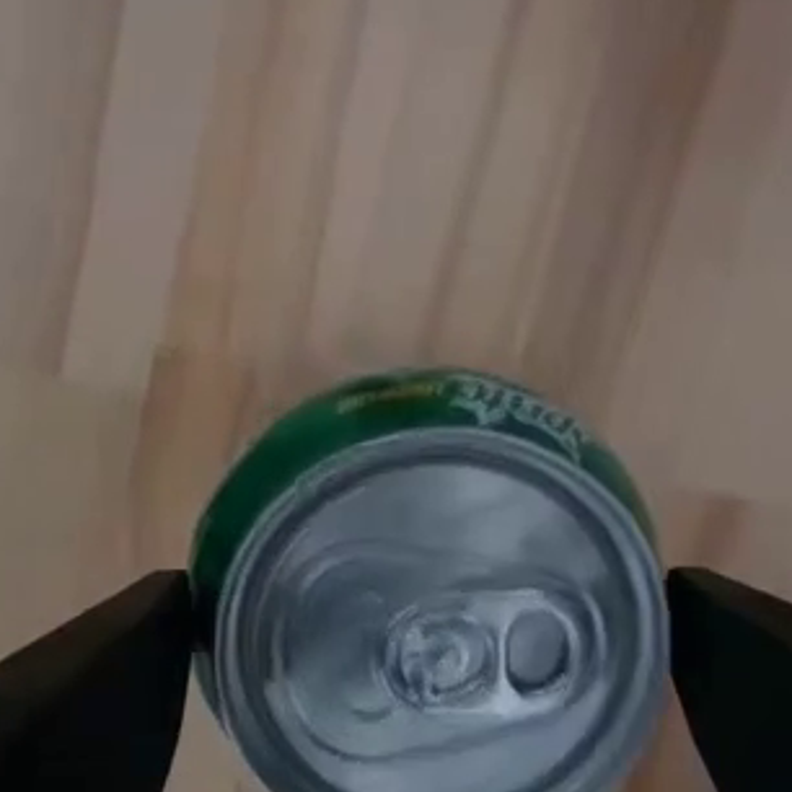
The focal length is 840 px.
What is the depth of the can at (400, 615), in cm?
9.9
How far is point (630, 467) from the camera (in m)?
0.22
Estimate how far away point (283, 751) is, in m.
0.10
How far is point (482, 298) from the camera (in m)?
0.21
